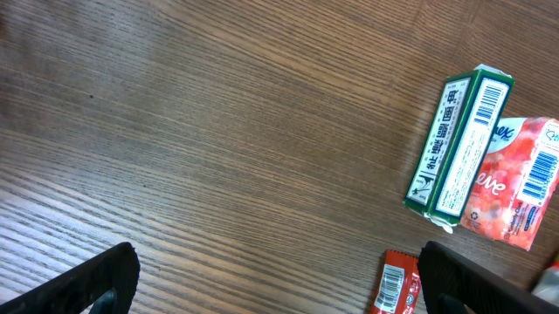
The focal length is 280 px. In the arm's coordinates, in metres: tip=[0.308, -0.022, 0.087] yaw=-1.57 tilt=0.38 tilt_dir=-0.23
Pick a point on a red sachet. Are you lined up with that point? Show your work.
Red sachet: pixel (400, 283)
Where the gripper would land: (264, 194)
Offset right in the picture: about 0.098 m
Offset up in the picture: about -0.066 m
Picture right, in the arm's axes = (cos(yaw), sin(yaw)) = (cos(-1.57), sin(-1.57)) = (0.001, -1.000)
Picture up, in the arm's axes = (-sin(yaw), cos(yaw)) = (1.000, 0.001)
Move = offset right * picture right + offset up * picture up = 0.098 * (0.001, -1.000) + (-0.066) * (1.000, 0.001) = (-0.066, -0.098) m
New position = tip + move = (0.308, -0.022) + (-0.066, -0.098) = (0.242, -0.120) m
Distance to move = sqrt((-0.066)^2 + (-0.098)^2) = 0.118 m
Lined up (within 0.02 m)? 0.118 >= 0.02, so no
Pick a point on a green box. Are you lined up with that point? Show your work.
Green box: pixel (476, 91)
Where the gripper would land: (264, 194)
Offset right in the picture: about 0.123 m
Offset up in the picture: about 0.069 m
Picture right, in the arm's axes = (cos(yaw), sin(yaw)) = (cos(-1.57), sin(-1.57)) = (0.001, -1.000)
Picture up, in the arm's axes = (-sin(yaw), cos(yaw)) = (1.000, 0.001)
Move = offset right * picture right + offset up * picture up = 0.123 * (0.001, -1.000) + 0.069 * (1.000, 0.001) = (0.069, -0.123) m
New position = tip + move = (0.308, -0.022) + (0.069, -0.123) = (0.377, -0.145) m
Distance to move = sqrt(0.069^2 + (-0.123)^2) = 0.141 m
Lined up (within 0.02 m)? 0.141 >= 0.02, so no
